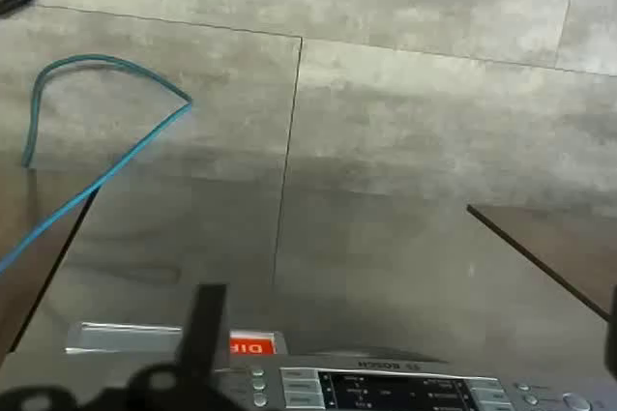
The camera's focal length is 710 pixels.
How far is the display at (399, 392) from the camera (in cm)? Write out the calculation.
True span ≈ 11.9 cm
Endpoints: (322, 389), (472, 396)
Apparent span = sqrt((472 - 322)^2 + (396 - 389)^2) = 150 px
Depth = focal length * true span / apparent span = 710 * 11.9 / 150 = 56.3 cm
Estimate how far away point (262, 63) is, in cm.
122.2
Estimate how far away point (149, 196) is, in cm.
105.0
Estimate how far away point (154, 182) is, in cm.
113.7
